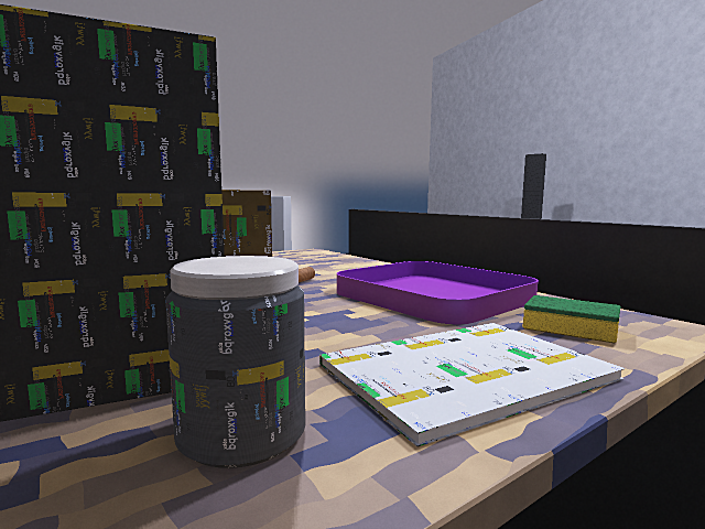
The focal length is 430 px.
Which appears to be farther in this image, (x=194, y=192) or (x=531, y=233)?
(x=531, y=233)

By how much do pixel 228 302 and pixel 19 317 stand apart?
18.3 centimetres

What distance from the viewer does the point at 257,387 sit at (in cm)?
25.9

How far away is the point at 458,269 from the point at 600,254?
257 mm

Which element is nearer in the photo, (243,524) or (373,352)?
(243,524)

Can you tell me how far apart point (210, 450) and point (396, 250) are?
40.54 inches

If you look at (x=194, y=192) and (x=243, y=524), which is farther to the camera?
(x=194, y=192)

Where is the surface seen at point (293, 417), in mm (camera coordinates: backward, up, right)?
(-282, -99, -38)

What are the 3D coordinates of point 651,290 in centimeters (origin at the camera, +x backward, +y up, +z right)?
(-73.9, -4.4, 50.9)

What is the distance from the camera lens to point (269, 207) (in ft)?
1.573

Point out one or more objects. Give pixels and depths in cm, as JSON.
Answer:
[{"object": "tray", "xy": [437, 285], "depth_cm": 79.6}, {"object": "book", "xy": [464, 378], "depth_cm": 37.7}, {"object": "jar", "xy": [236, 358], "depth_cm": 25.2}, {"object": "sponge", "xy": [572, 317], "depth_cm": 52.0}]

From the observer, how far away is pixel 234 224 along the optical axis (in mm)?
463

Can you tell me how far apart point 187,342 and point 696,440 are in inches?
32.71

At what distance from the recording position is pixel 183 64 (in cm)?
33.6

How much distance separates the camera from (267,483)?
0.255m

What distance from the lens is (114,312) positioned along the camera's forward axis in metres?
0.341

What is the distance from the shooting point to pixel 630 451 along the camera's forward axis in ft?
2.586

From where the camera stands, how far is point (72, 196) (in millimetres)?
318
